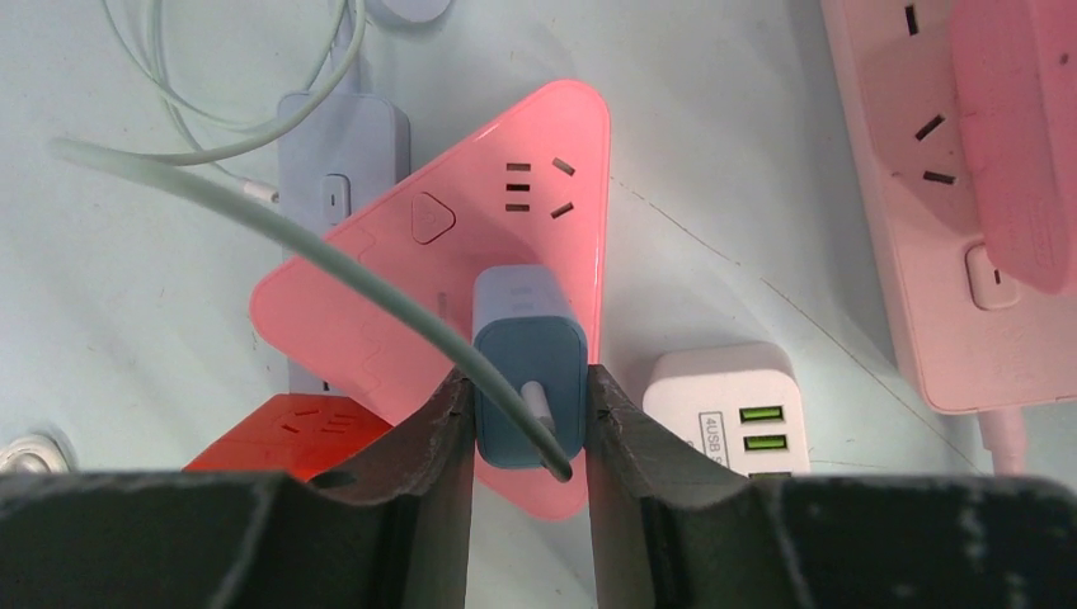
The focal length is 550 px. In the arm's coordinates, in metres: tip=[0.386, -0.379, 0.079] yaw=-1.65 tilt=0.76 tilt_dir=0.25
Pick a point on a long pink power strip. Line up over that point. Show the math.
Long pink power strip: at (984, 333)
Spot straight below the gripper: (536, 375)
Error right in the picture: about 0.118 m
Error up in the picture: about 0.010 m
Picture right, in the arm's axes = (cos(yaw), sin(yaw)) = (cos(-1.65), sin(-1.65)) = (-0.079, -0.997)
Picture up, in the arm's axes = (-sin(yaw), cos(yaw)) = (0.997, -0.079)
Move = error right * picture right + error up * picture up = 0.118 * (-0.079, -0.997) + 0.010 * (0.997, -0.079) = (0.001, -0.118) m
Goal = tip + move = (0.386, -0.379) + (0.001, -0.118) = (0.387, -0.497) m
Length of the move = sqrt(0.001^2 + (-0.118)^2) = 0.118 m
Lined up already (within 0.02 m)? 0.118 >= 0.02, so no
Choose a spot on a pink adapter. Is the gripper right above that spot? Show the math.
Pink adapter: at (499, 206)
Spot straight below the gripper: (536, 375)
Error right in the picture: about -0.020 m
Error up in the picture: about 0.046 m
Picture right, in the arm's axes = (cos(yaw), sin(yaw)) = (cos(-1.65), sin(-1.65)) = (-0.079, -0.997)
Picture up, in the arm's axes = (-sin(yaw), cos(yaw)) = (0.997, -0.079)
Move = error right * picture right + error up * picture up = -0.020 * (-0.079, -0.997) + 0.046 * (0.997, -0.079) = (0.047, 0.016) m
Goal = tip + move = (0.386, -0.379) + (0.047, 0.016) = (0.433, -0.363) m
Length of the move = sqrt(0.047^2 + 0.016^2) = 0.050 m
Lined up (within 0.02 m)? 0.050 >= 0.02, so no
